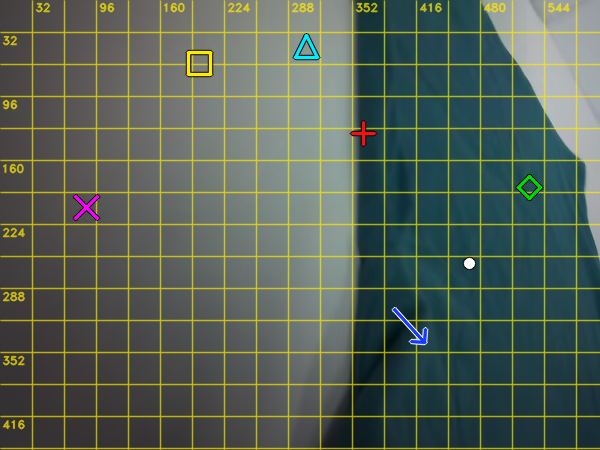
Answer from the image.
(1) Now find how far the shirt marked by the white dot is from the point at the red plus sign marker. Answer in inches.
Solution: 5.3 in
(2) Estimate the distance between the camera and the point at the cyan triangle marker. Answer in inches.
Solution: 13.3 in
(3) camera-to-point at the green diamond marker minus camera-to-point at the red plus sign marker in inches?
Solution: 10.0 in
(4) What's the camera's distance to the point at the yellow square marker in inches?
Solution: 10.2 in
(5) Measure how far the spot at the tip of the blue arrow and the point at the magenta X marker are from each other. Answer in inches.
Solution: 7.3 in
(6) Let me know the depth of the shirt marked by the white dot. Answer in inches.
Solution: 16.4 in
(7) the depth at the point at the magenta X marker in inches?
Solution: 7.5 in
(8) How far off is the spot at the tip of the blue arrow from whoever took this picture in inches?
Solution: 11.7 in
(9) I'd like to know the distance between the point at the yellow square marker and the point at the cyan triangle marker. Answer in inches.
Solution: 3.9 in
